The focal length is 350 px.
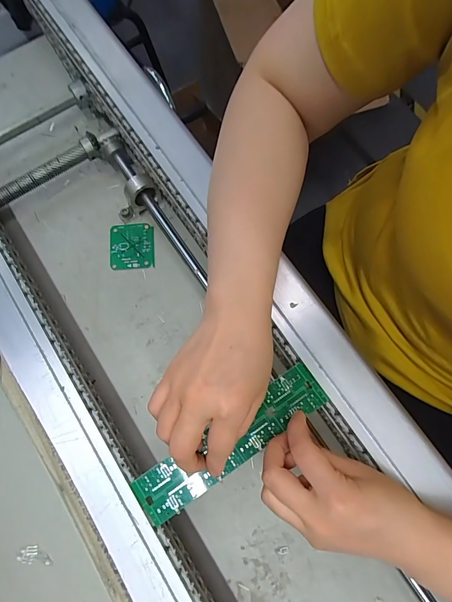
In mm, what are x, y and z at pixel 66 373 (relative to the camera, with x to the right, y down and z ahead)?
(-149, 70, 309)

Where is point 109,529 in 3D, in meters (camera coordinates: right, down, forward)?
(-0.095, 0.187, 0.258)

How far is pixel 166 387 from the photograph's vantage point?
26.6cm

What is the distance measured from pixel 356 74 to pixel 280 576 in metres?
0.46

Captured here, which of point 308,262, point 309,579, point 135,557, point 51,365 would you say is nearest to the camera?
point 135,557

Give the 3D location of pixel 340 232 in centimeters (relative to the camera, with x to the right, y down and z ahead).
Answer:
(14.5, -8.2, 48.0)

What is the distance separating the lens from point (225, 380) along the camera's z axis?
0.24 metres

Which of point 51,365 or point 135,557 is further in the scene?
point 51,365

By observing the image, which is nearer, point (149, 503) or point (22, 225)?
point (149, 503)

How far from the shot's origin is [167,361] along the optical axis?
16.59 inches

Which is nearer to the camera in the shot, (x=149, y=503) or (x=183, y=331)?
(x=149, y=503)

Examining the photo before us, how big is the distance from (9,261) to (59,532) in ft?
0.85

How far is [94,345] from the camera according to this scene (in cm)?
42.2

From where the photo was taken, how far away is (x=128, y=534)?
25.8 cm

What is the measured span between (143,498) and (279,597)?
0.659ft

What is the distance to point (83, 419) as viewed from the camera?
29.3 cm

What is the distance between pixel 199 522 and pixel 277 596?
0.356ft

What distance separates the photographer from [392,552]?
235 millimetres

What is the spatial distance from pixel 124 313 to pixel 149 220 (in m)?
0.13

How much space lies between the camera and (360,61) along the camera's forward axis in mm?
267

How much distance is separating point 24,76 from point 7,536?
2.023 ft

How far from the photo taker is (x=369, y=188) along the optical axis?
44.8 centimetres

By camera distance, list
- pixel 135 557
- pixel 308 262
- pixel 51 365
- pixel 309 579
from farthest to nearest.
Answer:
1. pixel 308 262
2. pixel 309 579
3. pixel 51 365
4. pixel 135 557
